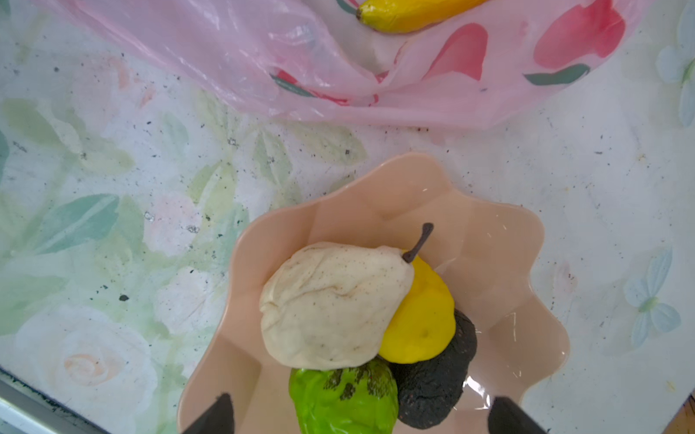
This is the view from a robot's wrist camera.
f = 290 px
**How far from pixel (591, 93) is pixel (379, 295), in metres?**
~0.298 meters

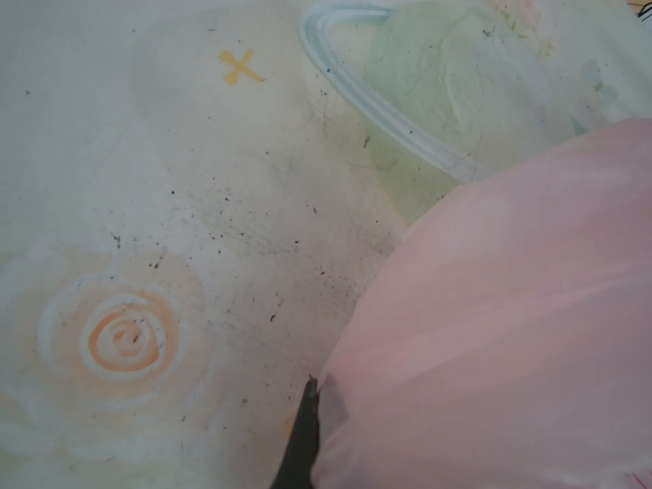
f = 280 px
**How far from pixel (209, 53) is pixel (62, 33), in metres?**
~0.062 meters

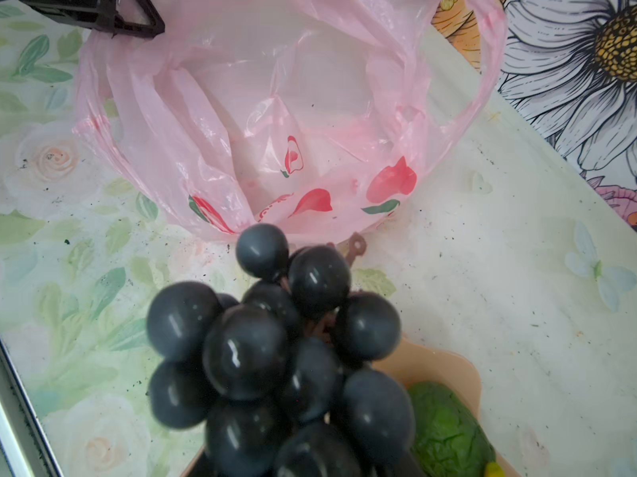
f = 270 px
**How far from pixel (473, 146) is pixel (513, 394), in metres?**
~0.313 meters

